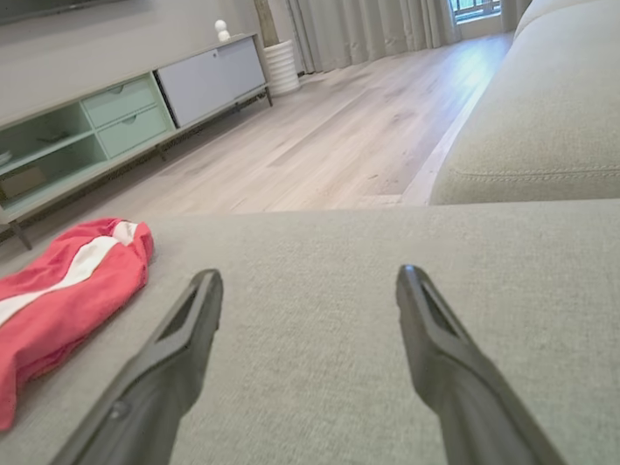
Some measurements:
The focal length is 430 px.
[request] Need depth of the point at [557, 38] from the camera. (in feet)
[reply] 3
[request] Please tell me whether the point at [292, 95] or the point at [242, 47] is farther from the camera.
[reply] point at [292, 95]
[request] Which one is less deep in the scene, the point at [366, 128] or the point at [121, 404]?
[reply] point at [121, 404]
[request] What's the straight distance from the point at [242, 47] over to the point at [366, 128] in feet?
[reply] 4
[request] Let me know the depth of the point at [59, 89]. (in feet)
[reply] 7
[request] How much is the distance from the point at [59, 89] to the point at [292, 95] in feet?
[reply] 5
